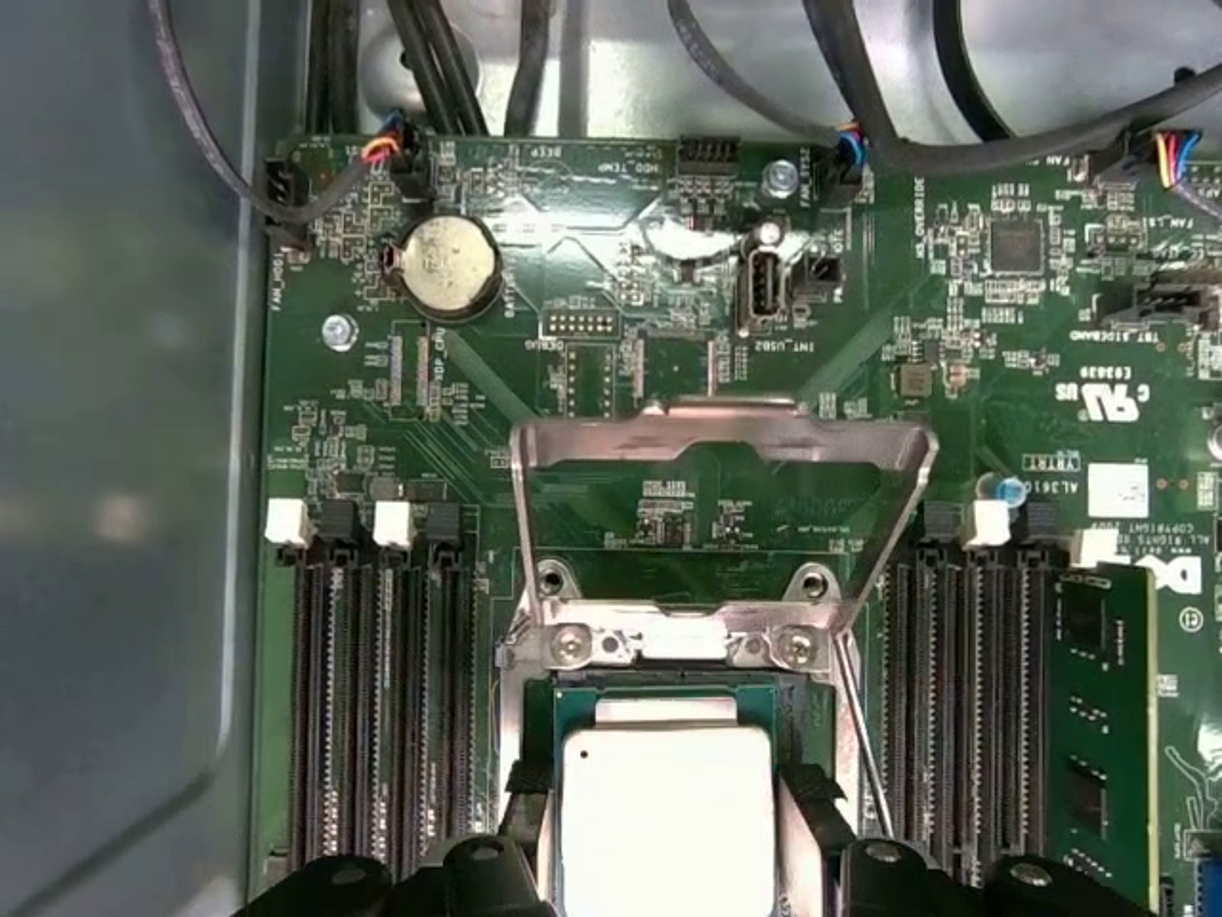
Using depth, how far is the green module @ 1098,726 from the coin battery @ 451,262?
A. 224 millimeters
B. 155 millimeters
B.
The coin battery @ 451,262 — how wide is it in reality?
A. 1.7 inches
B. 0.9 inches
B.
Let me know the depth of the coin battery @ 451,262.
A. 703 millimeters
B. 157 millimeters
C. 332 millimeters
B.
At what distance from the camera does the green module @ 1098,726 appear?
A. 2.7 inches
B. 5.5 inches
B.
